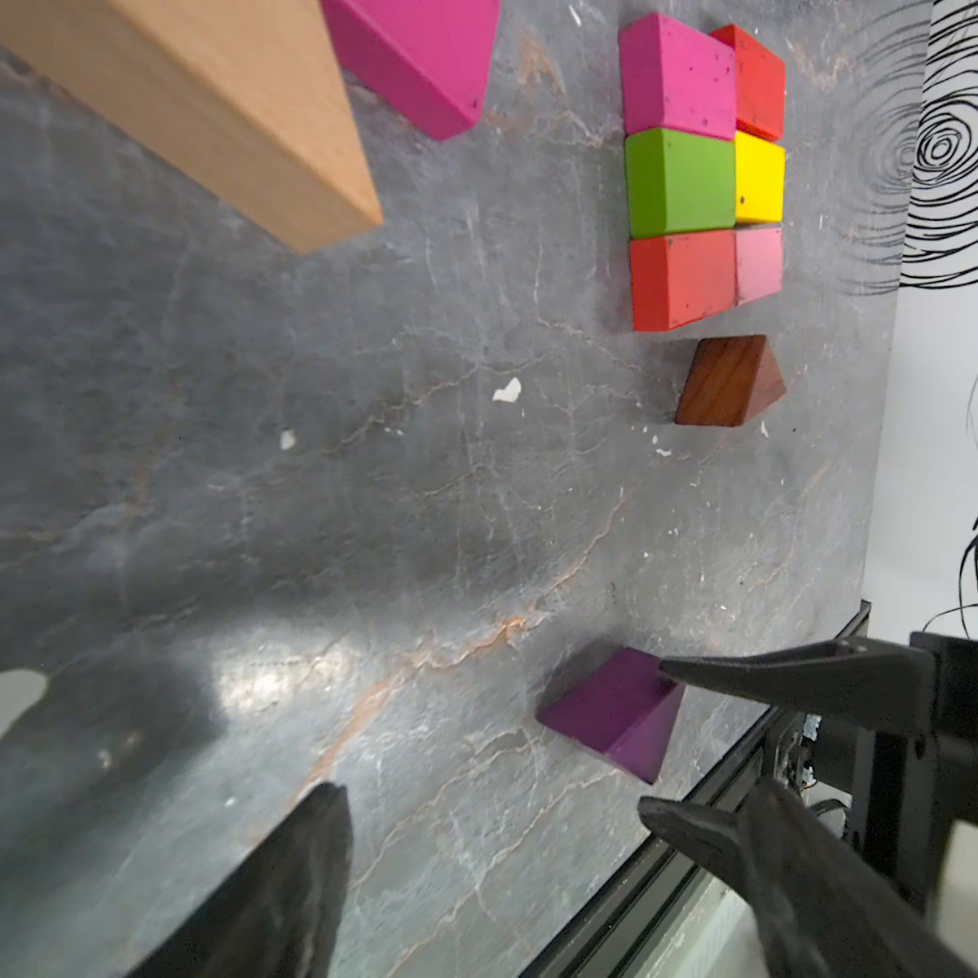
the brown triangle alignment move from the tool axis: right by 8 centimeters / up by 2 centimeters
